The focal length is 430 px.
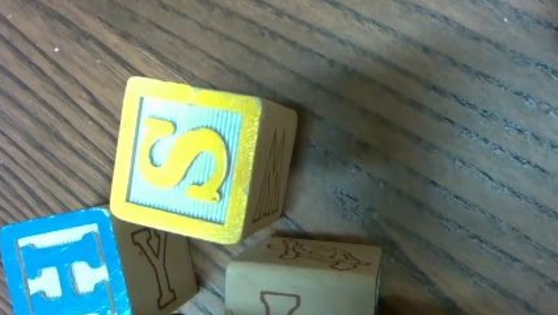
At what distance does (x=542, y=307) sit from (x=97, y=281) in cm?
10.5

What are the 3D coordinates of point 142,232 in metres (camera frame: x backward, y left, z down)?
(-0.101, 0.032, 0.018)

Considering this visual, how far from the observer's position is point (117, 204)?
92mm

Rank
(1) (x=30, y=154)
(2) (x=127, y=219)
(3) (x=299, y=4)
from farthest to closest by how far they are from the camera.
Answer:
1. (1) (x=30, y=154)
2. (3) (x=299, y=4)
3. (2) (x=127, y=219)

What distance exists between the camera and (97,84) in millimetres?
128

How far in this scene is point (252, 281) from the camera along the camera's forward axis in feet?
0.277

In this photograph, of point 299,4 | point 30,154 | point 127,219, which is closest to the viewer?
point 127,219

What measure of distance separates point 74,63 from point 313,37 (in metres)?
0.072

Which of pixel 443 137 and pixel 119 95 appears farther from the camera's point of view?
pixel 119 95

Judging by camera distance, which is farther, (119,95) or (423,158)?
(119,95)

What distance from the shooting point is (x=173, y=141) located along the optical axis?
89 mm

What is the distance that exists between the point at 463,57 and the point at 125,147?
0.267 feet

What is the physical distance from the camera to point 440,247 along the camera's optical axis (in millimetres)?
104

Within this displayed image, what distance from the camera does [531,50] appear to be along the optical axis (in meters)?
0.099

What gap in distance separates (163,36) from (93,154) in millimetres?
40

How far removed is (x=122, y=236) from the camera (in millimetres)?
94

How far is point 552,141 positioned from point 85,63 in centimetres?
12.8

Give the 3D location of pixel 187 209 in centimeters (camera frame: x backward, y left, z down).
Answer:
(-8.8, 1.8, 1.1)

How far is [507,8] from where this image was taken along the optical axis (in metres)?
0.100

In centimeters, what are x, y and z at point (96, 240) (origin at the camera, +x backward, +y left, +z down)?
(-9.4, 3.9, 1.8)

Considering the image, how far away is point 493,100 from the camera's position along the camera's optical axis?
101 millimetres

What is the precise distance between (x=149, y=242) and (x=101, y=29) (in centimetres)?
6.5
